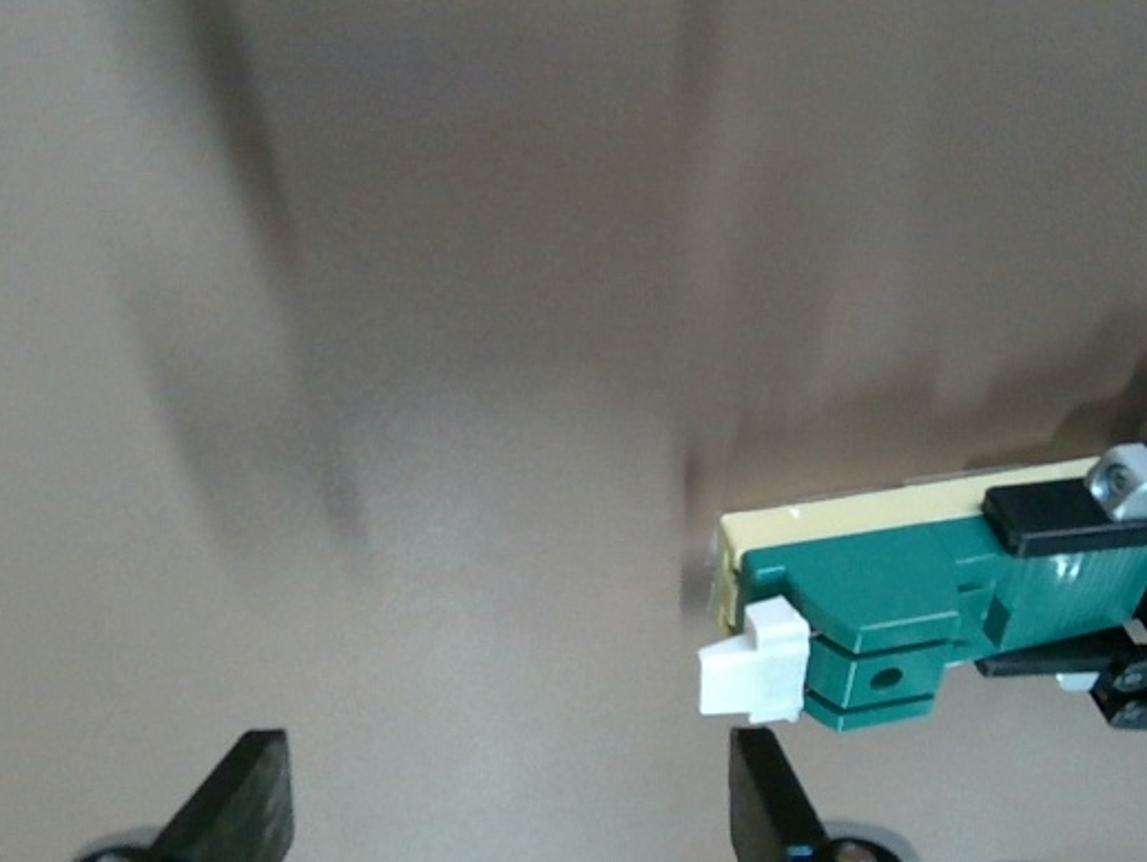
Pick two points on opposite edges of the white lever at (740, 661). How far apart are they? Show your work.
True span: about 2.7 cm
Edges: (698, 661), (807, 661)
Span in the image = 807 - 698 = 109 px
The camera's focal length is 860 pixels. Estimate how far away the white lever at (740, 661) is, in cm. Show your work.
Distance from the camera = focal length * true span / span in the image = 860 * 2.7 / 109 = 21.3 cm
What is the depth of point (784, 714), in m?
0.226
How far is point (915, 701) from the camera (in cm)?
22.4
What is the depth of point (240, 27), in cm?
15.1
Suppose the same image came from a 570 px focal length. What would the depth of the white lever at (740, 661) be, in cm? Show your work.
Distance from the camera = focal length * true span / span in the image = 570 * 2.7 / 109 = 14.1 cm
